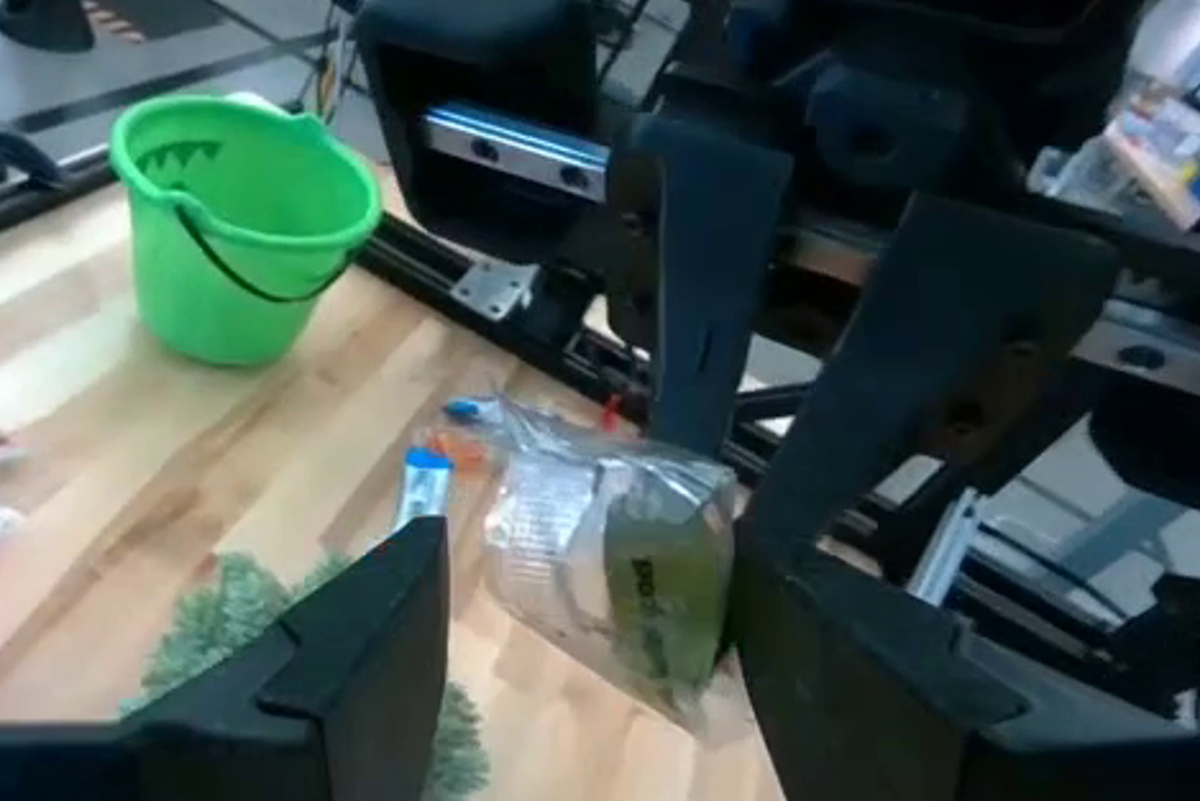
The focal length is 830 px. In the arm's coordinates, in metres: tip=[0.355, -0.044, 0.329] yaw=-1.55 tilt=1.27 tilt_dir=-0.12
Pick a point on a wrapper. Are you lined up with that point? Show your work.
Wrapper: at (617, 551)
Going straight down, the gripper lands at: (593, 554)
Gap right in the picture ≈ 0.000 m
Gap up in the picture ≈ -0.004 m
Picture right, in the arm's axes = (cos(yaw), sin(yaw)) = (cos(-1.55), sin(-1.55)) = (0.021, -1.000)
Picture up, in the arm's axes = (-sin(yaw), cos(yaw)) = (1.000, 0.021)
Move = gap right × picture right + gap up × picture up = 0.000 × (0.021, -1.000) + (-0.004) × (1.000, 0.021) = (-0.004, 0.000) m
Target = tip + move = (0.355, -0.044) + (-0.004, 0.000) = (0.351, -0.044) m
Length of the move = √((-0.004)² + 0.000²) = 0.004 m
Lined up (within 0.02 m)? 0.004 < 0.02, so yes
